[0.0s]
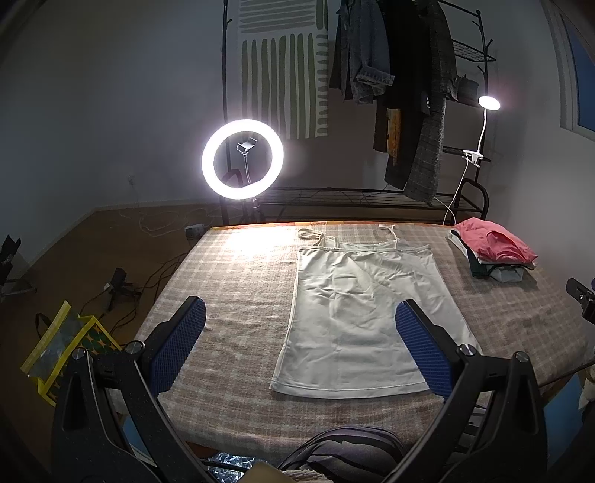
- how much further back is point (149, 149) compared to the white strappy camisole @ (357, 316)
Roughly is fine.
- The depth of point (149, 149) minus the depth of the white strappy camisole @ (357, 316) comes out to 98 centimeters.
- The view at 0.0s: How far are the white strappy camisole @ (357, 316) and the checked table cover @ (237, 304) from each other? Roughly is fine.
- Straight-line distance, the white strappy camisole @ (357, 316) to the checked table cover @ (237, 304): 23 centimeters.
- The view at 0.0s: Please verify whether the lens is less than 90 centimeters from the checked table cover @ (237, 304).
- yep
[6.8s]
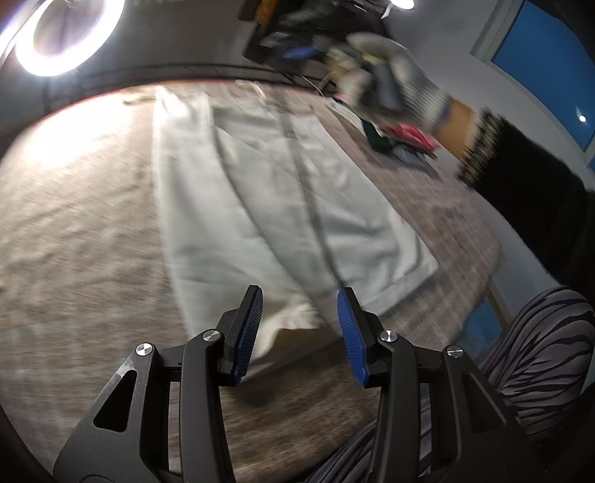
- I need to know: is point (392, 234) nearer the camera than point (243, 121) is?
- yep
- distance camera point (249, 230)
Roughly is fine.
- In this image, the depth of point (249, 230) is roughly 20 centimeters.
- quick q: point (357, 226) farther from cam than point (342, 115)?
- nope
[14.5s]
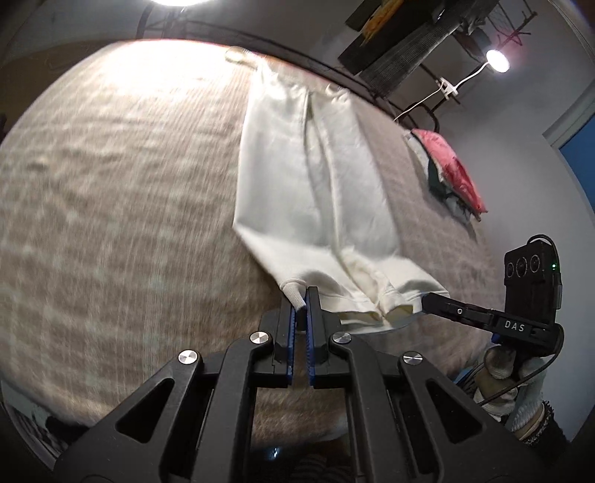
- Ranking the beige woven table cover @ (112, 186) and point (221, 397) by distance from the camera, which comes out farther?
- Between the beige woven table cover @ (112, 186) and point (221, 397), the more distant from the lens is the beige woven table cover @ (112, 186).
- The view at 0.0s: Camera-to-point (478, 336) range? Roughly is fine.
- In camera coordinates, point (478, 336) has a depth of 30 centimeters.
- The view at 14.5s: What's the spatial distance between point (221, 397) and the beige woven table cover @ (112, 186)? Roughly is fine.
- As the crow flies, point (221, 397) to the beige woven table cover @ (112, 186) is 18 centimeters.
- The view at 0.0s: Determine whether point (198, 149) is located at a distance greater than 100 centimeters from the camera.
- yep
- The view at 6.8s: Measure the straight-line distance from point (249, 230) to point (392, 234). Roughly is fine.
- Point (249, 230) and point (392, 234) sit about 18 centimeters from each other.
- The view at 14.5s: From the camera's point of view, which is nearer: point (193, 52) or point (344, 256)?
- Between point (193, 52) and point (344, 256), the lens is nearest to point (344, 256).
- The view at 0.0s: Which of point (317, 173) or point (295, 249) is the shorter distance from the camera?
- Checking point (317, 173) against point (295, 249), the one with less depth is point (295, 249).
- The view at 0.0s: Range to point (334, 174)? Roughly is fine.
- Along the camera's viewing axis, point (334, 174) is 154 centimeters out.
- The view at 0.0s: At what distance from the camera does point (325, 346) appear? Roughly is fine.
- Point (325, 346) lies at roughly 34 centimeters from the camera.
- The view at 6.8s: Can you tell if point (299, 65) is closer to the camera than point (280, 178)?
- nope
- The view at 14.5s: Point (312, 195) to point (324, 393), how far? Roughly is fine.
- Measured point to point, point (312, 195) and point (324, 393) are 19 centimeters apart.
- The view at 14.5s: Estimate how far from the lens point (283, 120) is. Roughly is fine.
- The distance from the camera to point (283, 120) comes out to 27 centimeters.
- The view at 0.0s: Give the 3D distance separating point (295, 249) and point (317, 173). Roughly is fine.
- Straight-line distance, point (295, 249) to point (317, 173): 107 centimeters.
